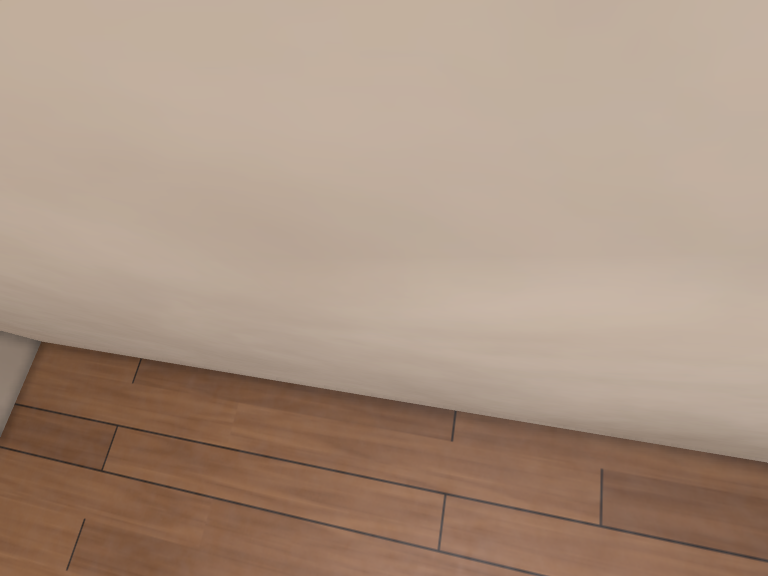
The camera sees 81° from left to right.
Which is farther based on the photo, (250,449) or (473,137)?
(250,449)

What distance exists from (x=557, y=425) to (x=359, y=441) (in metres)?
0.516

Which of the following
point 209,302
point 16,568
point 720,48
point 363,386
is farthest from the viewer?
point 16,568

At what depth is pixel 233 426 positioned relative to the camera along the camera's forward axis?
51.29 inches

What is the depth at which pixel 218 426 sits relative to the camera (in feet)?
4.300

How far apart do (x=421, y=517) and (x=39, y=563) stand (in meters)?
1.091

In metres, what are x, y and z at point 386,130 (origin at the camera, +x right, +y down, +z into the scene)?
(0.001, -0.058, 0.166)

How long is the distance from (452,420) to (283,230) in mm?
1042

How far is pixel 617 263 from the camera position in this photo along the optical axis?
23.4 centimetres

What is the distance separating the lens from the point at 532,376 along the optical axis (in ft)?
1.855

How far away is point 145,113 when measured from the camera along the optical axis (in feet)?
0.599

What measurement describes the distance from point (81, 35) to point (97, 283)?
425mm

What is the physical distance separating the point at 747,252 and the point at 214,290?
0.406 meters

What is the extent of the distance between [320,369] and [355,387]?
0.239m

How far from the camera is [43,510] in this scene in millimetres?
1314

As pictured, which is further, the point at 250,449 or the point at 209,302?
the point at 250,449

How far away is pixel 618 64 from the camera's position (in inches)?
4.83

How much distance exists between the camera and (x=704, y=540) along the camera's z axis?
1.021 m

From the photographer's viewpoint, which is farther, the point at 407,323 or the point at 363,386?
the point at 363,386

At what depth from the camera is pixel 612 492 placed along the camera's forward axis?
108.4cm

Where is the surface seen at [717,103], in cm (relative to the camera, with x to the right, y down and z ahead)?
(9.6, -5.3, 12.9)

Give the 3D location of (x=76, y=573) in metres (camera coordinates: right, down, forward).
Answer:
(-0.849, 0.788, 1.236)

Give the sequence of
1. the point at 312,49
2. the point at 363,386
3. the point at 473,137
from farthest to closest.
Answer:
the point at 363,386 → the point at 473,137 → the point at 312,49
